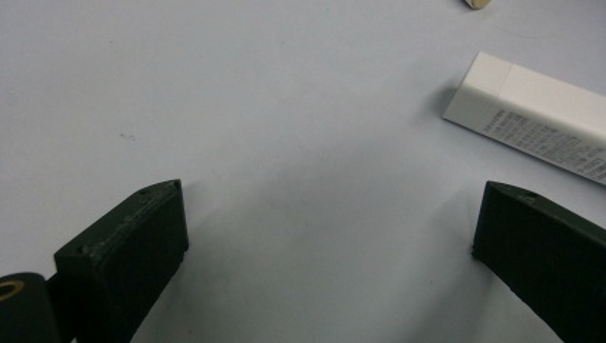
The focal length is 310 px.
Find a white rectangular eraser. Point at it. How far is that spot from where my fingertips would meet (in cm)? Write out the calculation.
Where the fingertips would meet: at (329, 192), depth: about 11.4 cm
White rectangular eraser: at (535, 112), depth: about 9.8 cm
Forward = object depth - fingertip depth = 9.8 - 11.4 = -1.6 cm
Right of the fingertips: about 6.4 cm
Down from the fingertips: about -2.6 cm
Distance = sqrt(forward^2 + right^2 + down^2) = sqrt((-1.6)^2 + 6.4^2 + (-2.6)^2) = 7.1 cm
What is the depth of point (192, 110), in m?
0.12
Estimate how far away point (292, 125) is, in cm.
12.0
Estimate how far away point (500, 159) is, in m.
0.11
